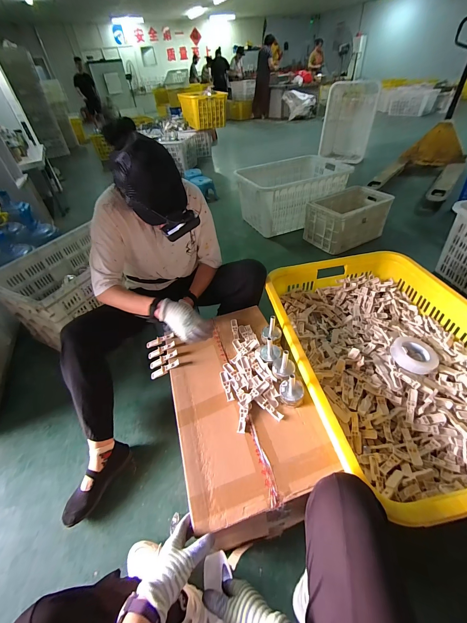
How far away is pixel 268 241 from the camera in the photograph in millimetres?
2096

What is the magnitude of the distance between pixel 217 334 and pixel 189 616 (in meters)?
0.70

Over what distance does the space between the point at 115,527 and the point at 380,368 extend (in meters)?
0.97

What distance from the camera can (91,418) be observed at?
2.924ft

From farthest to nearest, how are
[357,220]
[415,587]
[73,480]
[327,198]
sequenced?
[327,198], [357,220], [73,480], [415,587]

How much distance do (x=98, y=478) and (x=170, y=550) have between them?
54.6 centimetres

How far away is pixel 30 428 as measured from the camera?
3.673 ft

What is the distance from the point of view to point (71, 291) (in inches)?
43.79

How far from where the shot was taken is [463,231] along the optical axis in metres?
1.35

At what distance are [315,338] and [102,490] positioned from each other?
0.89 m

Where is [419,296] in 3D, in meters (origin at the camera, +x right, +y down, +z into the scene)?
(0.707, -0.056, 0.978)

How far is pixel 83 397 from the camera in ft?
2.85

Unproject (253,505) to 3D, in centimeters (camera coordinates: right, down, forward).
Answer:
(4.1, 40.2, 53.4)

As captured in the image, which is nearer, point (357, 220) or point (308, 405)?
point (308, 405)

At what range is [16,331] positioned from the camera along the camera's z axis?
1.47 metres

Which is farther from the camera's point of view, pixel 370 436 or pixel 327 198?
pixel 327 198

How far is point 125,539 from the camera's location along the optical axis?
0.80 meters

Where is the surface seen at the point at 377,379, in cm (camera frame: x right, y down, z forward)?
(42.3, 19.8, 75.5)

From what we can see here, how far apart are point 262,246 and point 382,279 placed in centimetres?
112.4

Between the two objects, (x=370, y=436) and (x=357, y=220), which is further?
(x=357, y=220)

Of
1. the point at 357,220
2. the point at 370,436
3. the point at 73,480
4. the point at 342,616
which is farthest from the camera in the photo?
the point at 357,220

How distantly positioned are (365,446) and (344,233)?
1.44 meters

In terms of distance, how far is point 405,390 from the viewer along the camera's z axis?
0.74 meters
